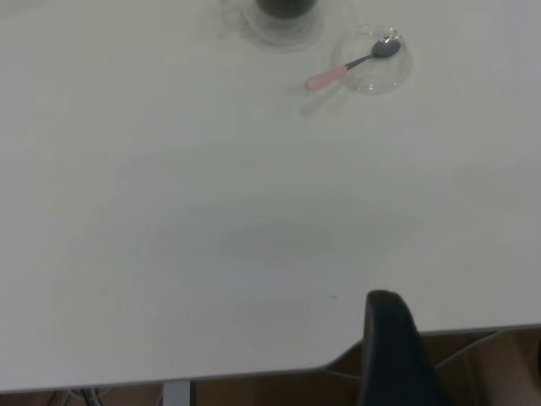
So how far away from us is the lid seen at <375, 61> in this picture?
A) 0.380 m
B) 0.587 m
B) 0.587 m
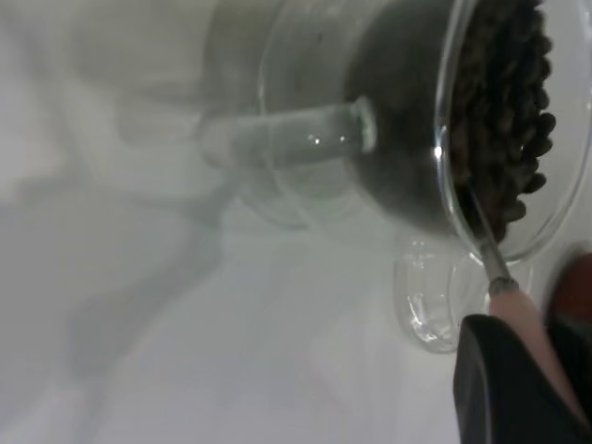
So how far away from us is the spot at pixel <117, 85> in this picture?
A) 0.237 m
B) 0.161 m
B) 0.161 m
